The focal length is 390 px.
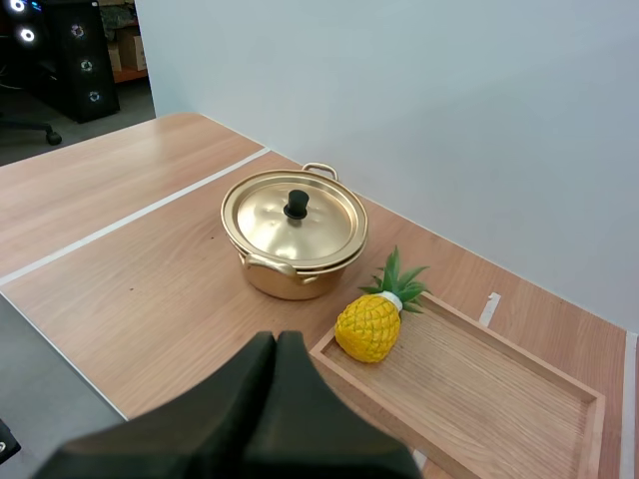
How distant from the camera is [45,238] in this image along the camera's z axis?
0.470m

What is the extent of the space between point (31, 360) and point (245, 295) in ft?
3.121

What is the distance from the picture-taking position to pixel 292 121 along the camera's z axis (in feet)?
2.119

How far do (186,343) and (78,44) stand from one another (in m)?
2.046

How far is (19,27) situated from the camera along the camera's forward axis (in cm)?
189.3

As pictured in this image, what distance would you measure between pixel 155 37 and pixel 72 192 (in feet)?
1.252

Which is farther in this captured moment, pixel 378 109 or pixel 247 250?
pixel 378 109

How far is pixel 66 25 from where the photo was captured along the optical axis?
174.5 centimetres

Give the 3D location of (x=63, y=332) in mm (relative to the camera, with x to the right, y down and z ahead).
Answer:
(-256, 89, 380)

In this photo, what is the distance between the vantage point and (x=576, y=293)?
511 mm

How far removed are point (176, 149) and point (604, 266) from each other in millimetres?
658

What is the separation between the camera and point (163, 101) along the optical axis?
0.824 m

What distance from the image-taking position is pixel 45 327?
38.2 cm

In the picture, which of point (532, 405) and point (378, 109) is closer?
point (532, 405)

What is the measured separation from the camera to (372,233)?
570mm

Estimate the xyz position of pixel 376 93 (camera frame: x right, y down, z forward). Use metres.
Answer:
(0.076, -0.208, 0.533)

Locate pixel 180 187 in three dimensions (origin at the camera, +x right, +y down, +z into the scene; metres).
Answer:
(-0.215, -0.086, 0.586)

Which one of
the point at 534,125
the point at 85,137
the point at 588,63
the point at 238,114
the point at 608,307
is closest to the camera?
the point at 588,63

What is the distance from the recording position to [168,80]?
78.0 centimetres

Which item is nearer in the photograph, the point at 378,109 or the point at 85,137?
the point at 378,109

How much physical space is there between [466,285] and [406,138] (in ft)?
0.719

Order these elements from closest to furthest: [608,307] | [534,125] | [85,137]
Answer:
[534,125] < [608,307] < [85,137]

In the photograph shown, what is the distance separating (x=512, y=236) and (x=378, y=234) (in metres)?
0.182
